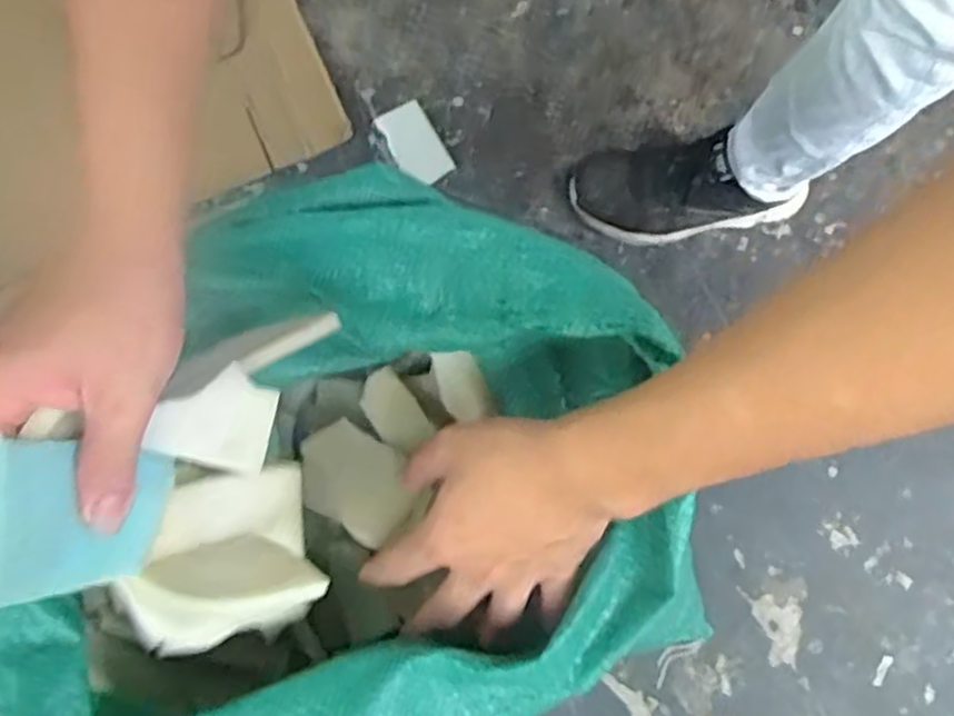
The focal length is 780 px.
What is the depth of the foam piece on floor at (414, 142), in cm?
100.5
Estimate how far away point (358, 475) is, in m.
0.50
